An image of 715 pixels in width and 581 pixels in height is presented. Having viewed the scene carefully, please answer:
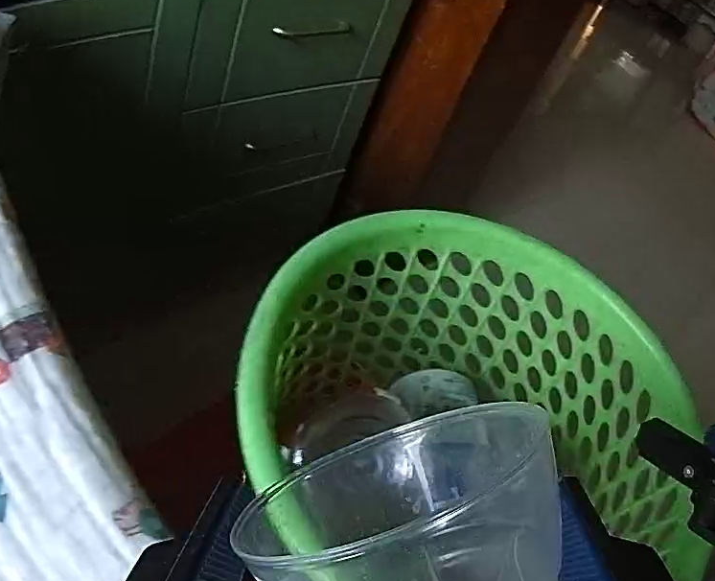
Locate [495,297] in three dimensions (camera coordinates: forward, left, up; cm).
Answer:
(39.1, -9.3, -0.4)

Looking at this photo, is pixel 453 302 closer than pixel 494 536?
No

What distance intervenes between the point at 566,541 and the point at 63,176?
76.8cm

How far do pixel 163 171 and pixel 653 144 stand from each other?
258.5cm

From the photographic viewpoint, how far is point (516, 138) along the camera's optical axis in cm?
212.4

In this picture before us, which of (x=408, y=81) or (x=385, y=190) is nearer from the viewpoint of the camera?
(x=408, y=81)

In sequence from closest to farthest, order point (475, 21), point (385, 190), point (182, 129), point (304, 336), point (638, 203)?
point (304, 336) < point (182, 129) < point (475, 21) < point (385, 190) < point (638, 203)

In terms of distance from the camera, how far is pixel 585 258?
1756 mm

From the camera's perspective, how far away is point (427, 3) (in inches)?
36.45

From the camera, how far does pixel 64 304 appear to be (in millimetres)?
888

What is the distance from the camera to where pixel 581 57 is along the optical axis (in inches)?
125.38

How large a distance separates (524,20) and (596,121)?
187.3 cm

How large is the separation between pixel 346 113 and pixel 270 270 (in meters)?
0.380

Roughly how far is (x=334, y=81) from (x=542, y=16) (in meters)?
0.385

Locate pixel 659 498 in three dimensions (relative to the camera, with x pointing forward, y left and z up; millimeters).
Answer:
(301, -178, -121)

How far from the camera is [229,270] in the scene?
113.6cm

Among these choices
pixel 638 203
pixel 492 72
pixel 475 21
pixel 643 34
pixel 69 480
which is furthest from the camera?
pixel 643 34

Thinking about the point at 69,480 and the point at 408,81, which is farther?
the point at 408,81

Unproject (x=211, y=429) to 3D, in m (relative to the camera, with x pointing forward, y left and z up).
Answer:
(0.491, 0.128, -0.118)

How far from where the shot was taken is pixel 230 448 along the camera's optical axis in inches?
18.82

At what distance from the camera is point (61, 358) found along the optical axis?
0.691 feet

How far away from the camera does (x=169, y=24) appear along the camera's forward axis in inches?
25.50

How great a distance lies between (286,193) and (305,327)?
2.552 feet
